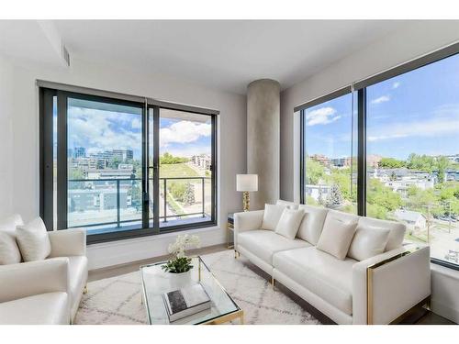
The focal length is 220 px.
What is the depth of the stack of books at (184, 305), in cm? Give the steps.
Edge pixels: (166, 312), (209, 296)
Physical size ≈ 30.9 cm
Size in pixels = √((209 − 166)² + (312 − 296)²) = 46 px
Distance = focal length × physical size / size in pixels = 220 × 30.9 / 46 = 147.8 cm
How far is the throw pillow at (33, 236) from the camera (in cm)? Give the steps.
Edge pixels: (29, 221), (43, 259)
Physical size ≈ 32.8 cm
Size in pixels = √((43 − 29)² + (259 − 221)²) = 40 px
Distance = focal length × physical size / size in pixels = 220 × 32.8 / 40 = 180.4 cm
